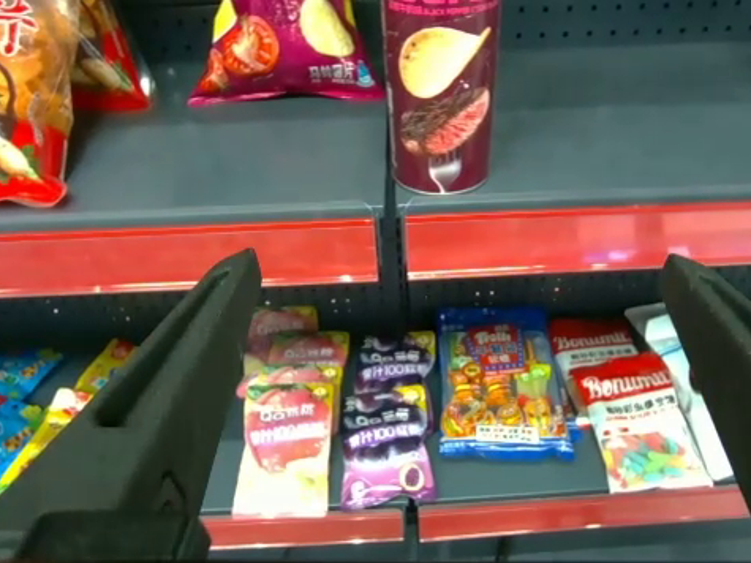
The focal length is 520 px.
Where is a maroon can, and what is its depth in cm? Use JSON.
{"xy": [441, 32], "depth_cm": 26.7}
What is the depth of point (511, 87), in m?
0.469
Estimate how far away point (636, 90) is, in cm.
45.6
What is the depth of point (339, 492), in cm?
60.2
